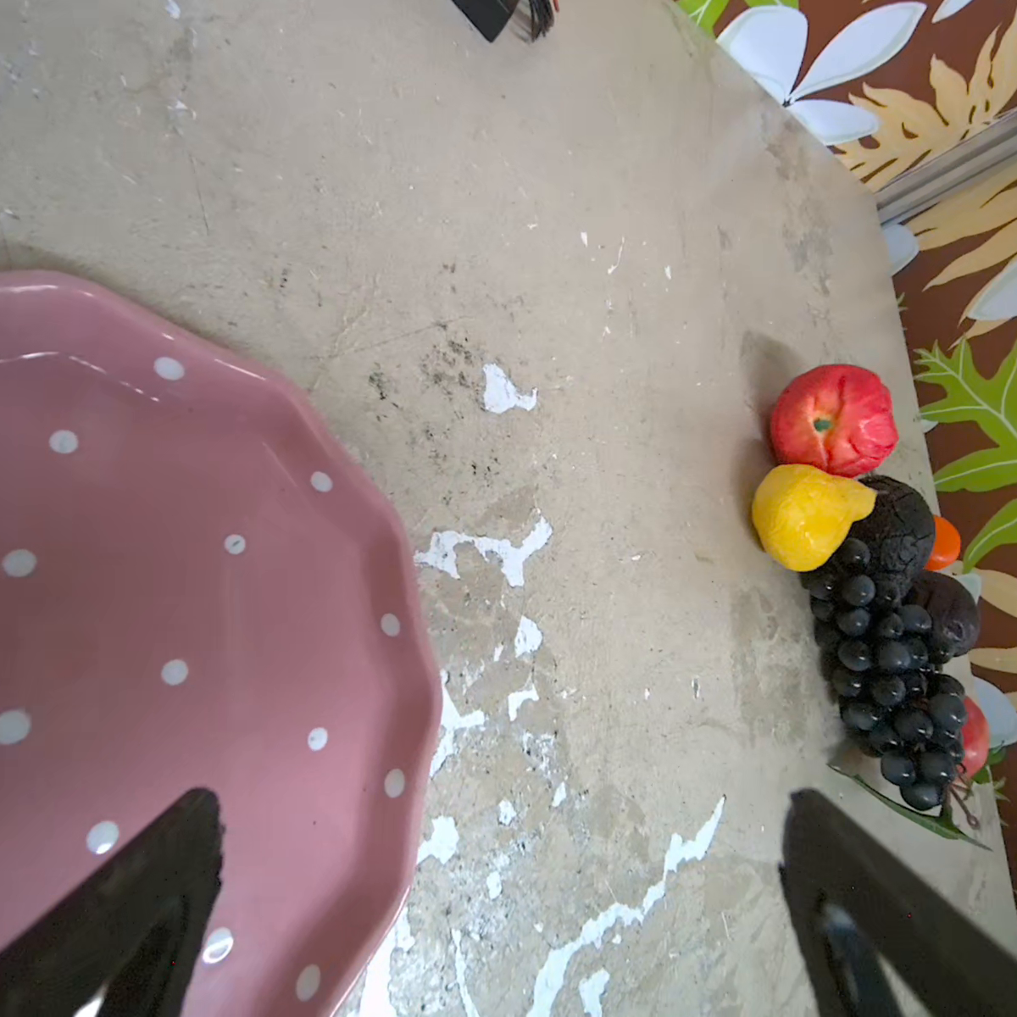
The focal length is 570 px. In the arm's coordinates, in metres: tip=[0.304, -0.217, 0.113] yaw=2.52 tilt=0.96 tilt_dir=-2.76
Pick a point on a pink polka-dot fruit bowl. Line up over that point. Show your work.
Pink polka-dot fruit bowl: pixel (57, 569)
Where the gripper would land: (300, 766)
Gap right in the image: about -0.067 m
Gap up in the image: about 0.047 m
Image right, in the arm's axes = (cos(yaw), sin(yaw)) = (cos(2.52), sin(2.52)) = (-0.813, 0.582)
Image up, in the arm's axes = (-sin(yaw), cos(yaw)) = (-0.582, -0.813)
Move = gap right * image right + gap up * image up = -0.067 * (-0.813, 0.582) + 0.047 * (-0.582, -0.813) = (0.027, -0.077) m
Goal = tip + move = (0.304, -0.217) + (0.027, -0.077) = (0.331, -0.294) m
Length of the move = sqrt(0.027^2 + (-0.077)^2) = 0.082 m
Lined up before the move (within 0.02 m)? 0.082 >= 0.02, so no
